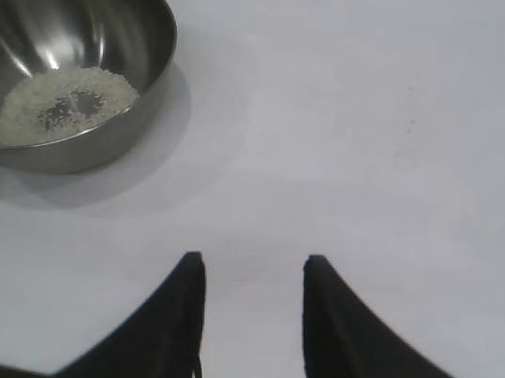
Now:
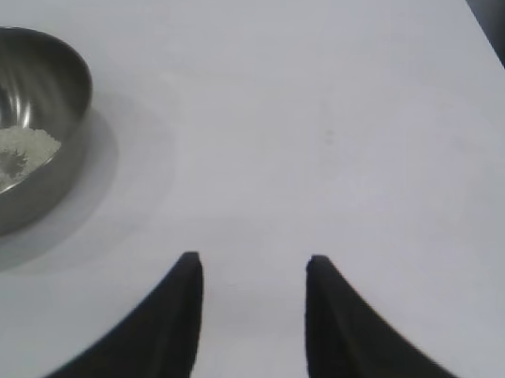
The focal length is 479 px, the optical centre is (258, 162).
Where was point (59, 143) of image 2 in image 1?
[136, 91]
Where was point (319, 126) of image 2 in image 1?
[402, 113]
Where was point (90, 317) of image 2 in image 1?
[145, 270]
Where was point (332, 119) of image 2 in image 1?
[417, 106]
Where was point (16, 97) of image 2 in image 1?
[101, 38]
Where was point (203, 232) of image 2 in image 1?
[265, 205]
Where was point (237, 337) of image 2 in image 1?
[285, 318]
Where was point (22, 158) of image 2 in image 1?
[99, 101]
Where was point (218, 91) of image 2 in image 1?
[300, 59]
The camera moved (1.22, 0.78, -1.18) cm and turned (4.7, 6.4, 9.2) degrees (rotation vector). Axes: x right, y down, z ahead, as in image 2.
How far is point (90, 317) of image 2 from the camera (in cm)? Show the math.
Same point in image 1: (145, 270)
Lens distortion: small
Corrected for the turn = (145, 270) rotated by (-4.7, -6.4, -9.2) degrees = (107, 338)
Parallax in y = 338 - 317 = 21 px
Pixels from centre = 338 - 162 = 176 px
Depth = (focal length * move down - pixels from centre * move ahead) / parallax = (479 * 0.78 - 176 * (-1.18)) / 21 = (373.62 - (-207.68)) / 21 = 581.3 / 21 = 27.7 cm
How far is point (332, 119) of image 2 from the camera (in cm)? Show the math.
Same point in image 1: (417, 106)
Lens distortion: small
Corrected for the turn = (417, 106) rotated by (-4.7, -6.4, -9.2) degrees = (351, 127)
Parallax in x = 351 - 332 = 19 px
Pixels from centre = 351 - 258 = 93 px
Depth = (focal length * move right - pixels from centre * move ahead) / parallax = (479 * 1.22 - 93 * (-1.18)) / 19 = (584.38 - (-109.74)) / 19 = 694.12 / 19 = 36.5 cm
